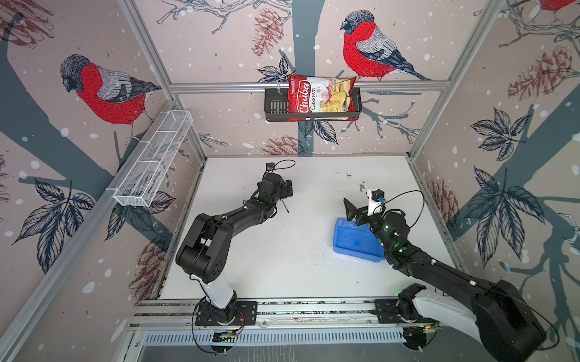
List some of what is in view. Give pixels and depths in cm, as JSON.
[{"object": "white wire mesh shelf", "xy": [138, 187], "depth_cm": 70.9}]
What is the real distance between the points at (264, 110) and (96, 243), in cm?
69.0
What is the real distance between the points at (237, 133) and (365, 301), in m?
0.953
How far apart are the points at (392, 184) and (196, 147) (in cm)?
105.0
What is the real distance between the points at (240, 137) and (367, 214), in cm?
78.6
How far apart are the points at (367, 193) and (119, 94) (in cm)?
86.8
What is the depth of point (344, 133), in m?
1.188
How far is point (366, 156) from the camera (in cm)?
126.3
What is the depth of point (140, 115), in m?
0.800
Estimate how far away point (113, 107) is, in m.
0.687
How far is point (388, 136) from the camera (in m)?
1.200
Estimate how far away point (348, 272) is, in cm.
83.8
